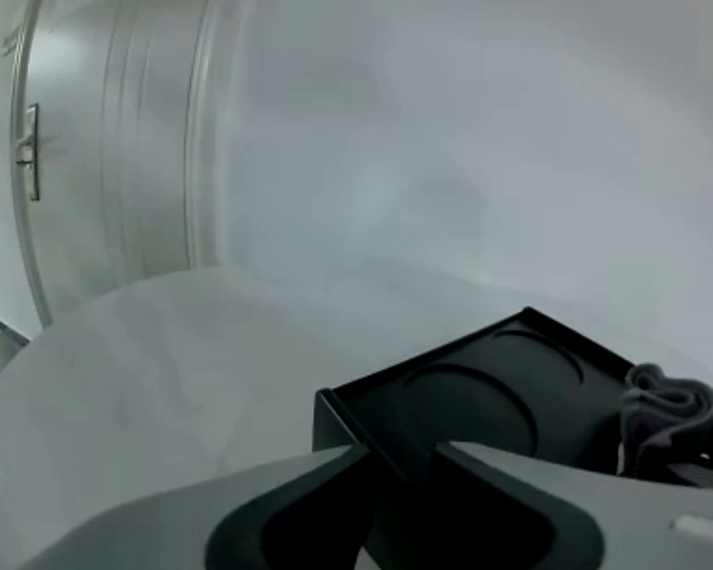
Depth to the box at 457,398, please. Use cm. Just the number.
13.7
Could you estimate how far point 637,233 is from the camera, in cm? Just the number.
41.8
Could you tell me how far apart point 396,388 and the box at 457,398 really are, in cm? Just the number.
3.4
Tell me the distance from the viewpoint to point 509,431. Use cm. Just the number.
12.0
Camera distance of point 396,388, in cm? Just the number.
14.0
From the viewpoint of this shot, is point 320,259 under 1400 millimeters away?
Yes
